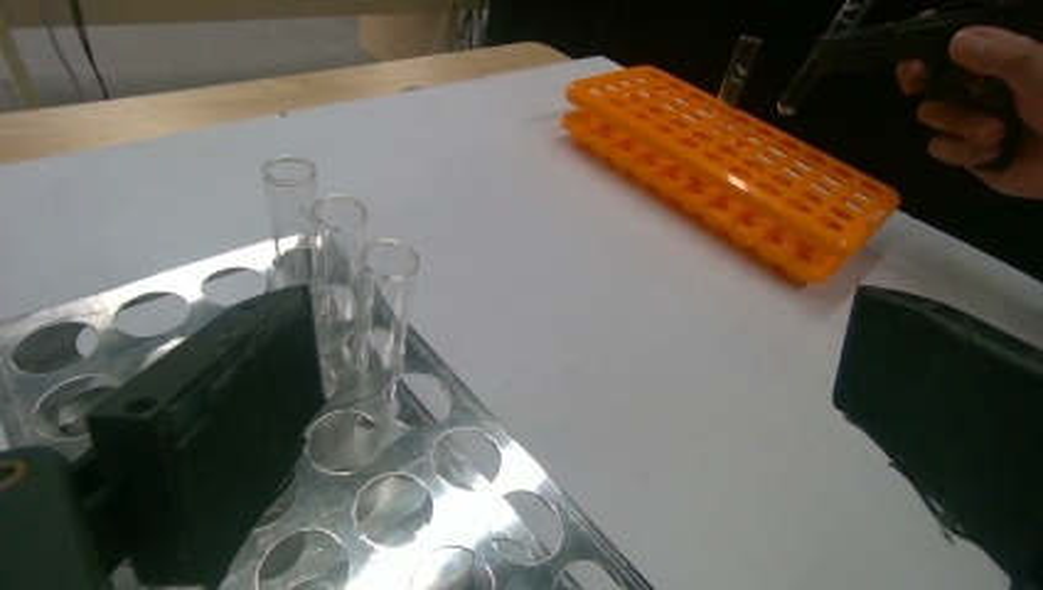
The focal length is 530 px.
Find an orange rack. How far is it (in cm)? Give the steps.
Pixel: (795, 205)
Edge pixels: (569, 92), (861, 244)
Span in pixels = sqrt((861 - 569)^2 + (244 - 92)^2) = 329 px
Physical span: about 23.4 cm
Distance from the camera = focal length * physical span / span in pixels = 530 * 23.4 / 329 = 37.7 cm
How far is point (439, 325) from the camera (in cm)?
27.3
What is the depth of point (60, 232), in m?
0.27
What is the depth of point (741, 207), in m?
0.38
